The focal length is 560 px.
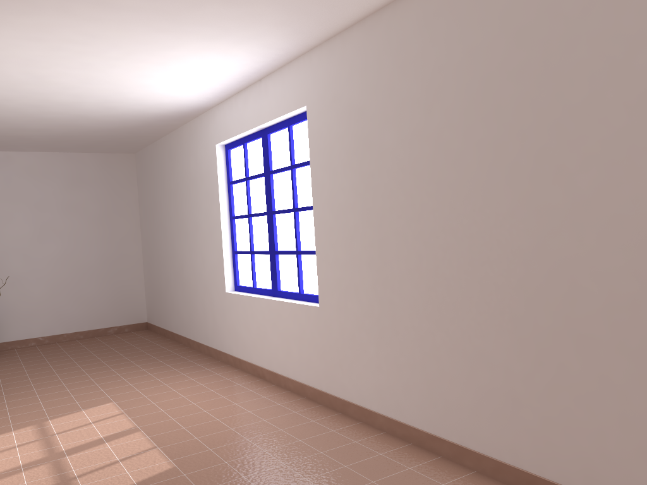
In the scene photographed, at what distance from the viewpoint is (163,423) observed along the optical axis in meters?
3.85

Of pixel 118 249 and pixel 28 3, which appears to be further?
pixel 118 249

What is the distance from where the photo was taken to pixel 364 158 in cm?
343

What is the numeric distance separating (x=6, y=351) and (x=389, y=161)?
596cm

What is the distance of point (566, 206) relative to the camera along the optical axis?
2.30 metres

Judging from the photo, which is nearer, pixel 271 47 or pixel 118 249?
pixel 271 47

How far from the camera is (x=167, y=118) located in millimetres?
5748

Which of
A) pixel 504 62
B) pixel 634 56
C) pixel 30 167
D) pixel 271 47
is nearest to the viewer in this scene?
pixel 634 56

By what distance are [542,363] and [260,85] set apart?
312 centimetres

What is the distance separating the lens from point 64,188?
24.4ft

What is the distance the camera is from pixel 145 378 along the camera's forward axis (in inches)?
202

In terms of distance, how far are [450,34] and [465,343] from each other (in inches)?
60.9

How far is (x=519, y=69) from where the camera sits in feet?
8.03

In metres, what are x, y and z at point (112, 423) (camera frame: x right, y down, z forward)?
(-1.47, 1.26, 3.91)

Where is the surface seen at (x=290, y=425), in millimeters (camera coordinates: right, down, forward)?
(-211, 1190, 3634)

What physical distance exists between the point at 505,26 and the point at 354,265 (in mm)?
1677

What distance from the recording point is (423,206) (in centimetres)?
302

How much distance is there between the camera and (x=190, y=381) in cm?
493

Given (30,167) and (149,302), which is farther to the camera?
(149,302)

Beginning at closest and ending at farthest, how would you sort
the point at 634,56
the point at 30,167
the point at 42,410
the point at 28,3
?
1. the point at 634,56
2. the point at 28,3
3. the point at 42,410
4. the point at 30,167

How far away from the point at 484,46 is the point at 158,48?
2109 mm

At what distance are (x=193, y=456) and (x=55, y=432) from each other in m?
1.21

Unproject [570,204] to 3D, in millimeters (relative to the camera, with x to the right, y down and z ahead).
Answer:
(1009, -156, 2284)
